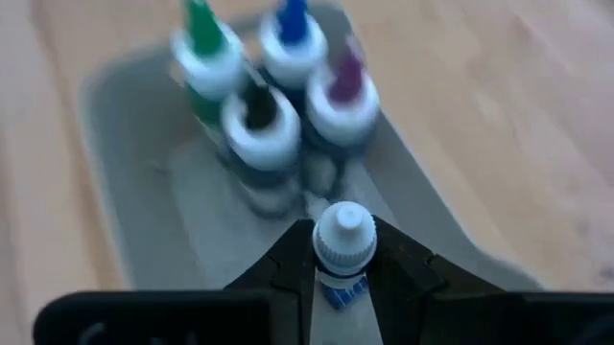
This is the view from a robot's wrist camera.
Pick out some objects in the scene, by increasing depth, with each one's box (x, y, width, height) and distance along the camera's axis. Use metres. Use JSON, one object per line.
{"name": "bottle with blue tip", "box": [222, 78, 78, 140], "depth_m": 0.116}
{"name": "bottle with purple tip", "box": [302, 36, 77, 162], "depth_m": 0.119}
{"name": "bottle with blue tip", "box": [171, 0, 77, 151], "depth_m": 0.123}
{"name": "bottle with blue tip", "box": [259, 0, 69, 113], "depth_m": 0.126}
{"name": "gray plastic tray", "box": [81, 4, 458, 340], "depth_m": 0.194}

